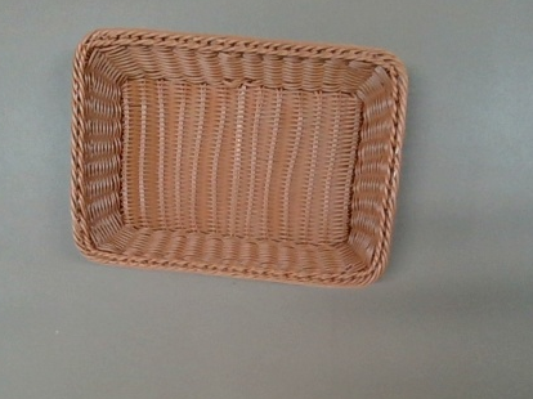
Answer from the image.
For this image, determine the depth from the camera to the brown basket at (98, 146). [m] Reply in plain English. The brown basket at (98, 146) sits 0.555 m from the camera.
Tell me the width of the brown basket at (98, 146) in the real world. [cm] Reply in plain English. Measured across, the brown basket at (98, 146) comes to 24.4 cm.
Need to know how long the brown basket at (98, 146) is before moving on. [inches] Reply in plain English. In the real world, the longest dimension of the brown basket at (98, 146) is about 13.5 in.
